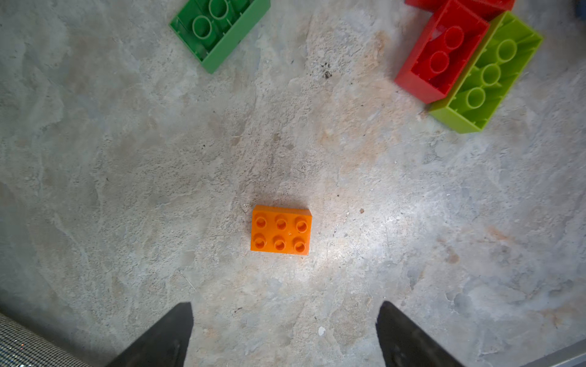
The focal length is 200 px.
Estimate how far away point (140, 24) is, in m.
0.155
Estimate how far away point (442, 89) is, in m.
0.149
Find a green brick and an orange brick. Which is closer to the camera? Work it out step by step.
Green brick: at (509, 45), depth ≈ 14.0 cm
Orange brick: at (281, 227), depth ≈ 16.1 cm
Compare the depths: 14.0 < 16.1
Closer to the camera: green brick
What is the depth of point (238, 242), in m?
0.183
